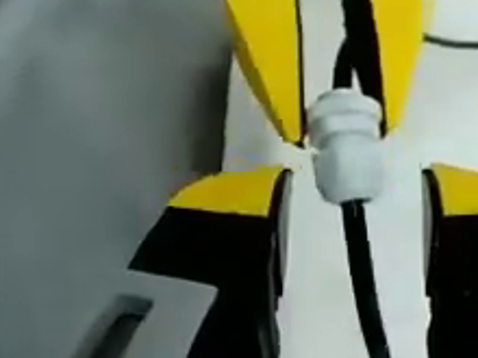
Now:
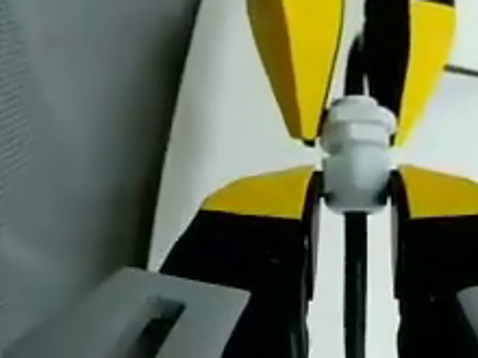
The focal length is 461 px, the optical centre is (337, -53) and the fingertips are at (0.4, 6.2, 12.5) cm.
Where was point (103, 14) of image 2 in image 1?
[139, 68]
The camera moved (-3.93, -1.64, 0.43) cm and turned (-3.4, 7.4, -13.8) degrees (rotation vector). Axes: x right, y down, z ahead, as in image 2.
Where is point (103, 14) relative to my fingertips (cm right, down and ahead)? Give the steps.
In image 1: (139, 68)
Lens distortion: large, but it mostly cancels out here
Without the rotation = (139, 68) rotated by (3.4, -7.4, 13.8) degrees = (45, -14)
Disparity in x = 45 - 103 = -58 px
Pixels from centre = 45 - 337 = -292 px
Depth = (focal length * move right - pixels from centre * move ahead) / disparity = (461 * (-3.93) - (-292) * 0.43) / (-58) = (-1811.73 - (-125.56)) / (-58) = -1686.17 / (-58) = 29.1 cm
Right of the camera: about -16.5 cm
Down from the camera: about 4.6 cm
Offset = (right, down, depth) - fingertips = (-16.5, 4.6, 29.1) - (0.4, 6.2, 12.5) = (-16.9, -1.6, 16.6) cm
Would closing now pinch that exact spot? no
